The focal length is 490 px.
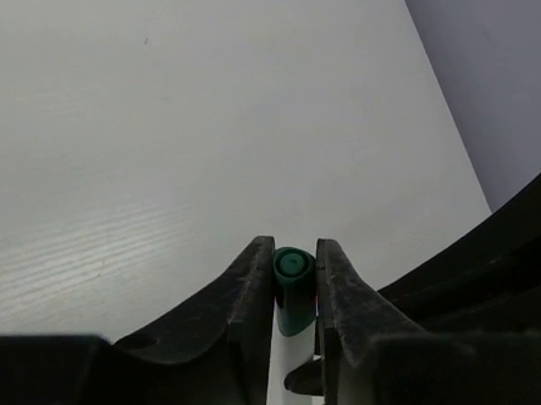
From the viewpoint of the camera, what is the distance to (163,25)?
0.413 m

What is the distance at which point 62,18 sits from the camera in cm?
35.8

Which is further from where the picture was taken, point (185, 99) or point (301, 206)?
point (301, 206)

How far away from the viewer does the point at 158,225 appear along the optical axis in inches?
14.12

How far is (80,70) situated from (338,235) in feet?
0.857

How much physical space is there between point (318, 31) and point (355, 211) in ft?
0.686

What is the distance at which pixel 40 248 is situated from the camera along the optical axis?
0.307 m

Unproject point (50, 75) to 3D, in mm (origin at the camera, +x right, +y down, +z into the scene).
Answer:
(-147, -86, 341)

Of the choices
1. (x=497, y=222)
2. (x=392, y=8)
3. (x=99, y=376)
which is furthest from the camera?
(x=392, y=8)

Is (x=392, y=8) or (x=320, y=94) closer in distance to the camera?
(x=320, y=94)

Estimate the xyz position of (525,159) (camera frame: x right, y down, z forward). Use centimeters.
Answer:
(36.8, -6.2, 67.6)

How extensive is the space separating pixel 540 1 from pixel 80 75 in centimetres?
58.0

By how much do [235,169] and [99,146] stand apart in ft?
0.366

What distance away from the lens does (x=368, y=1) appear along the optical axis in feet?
2.076

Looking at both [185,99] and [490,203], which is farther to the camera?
[490,203]

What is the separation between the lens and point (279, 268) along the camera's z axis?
0.435ft

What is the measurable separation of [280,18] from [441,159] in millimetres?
285

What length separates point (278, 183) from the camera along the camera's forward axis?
0.441 meters

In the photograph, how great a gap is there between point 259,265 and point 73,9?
0.325m

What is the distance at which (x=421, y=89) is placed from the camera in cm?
65.4

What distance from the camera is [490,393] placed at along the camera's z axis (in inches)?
1.19

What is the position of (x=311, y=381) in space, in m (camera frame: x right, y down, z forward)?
(0.014, 0.061, 0.169)

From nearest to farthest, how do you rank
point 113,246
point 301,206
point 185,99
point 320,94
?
point 113,246, point 185,99, point 301,206, point 320,94
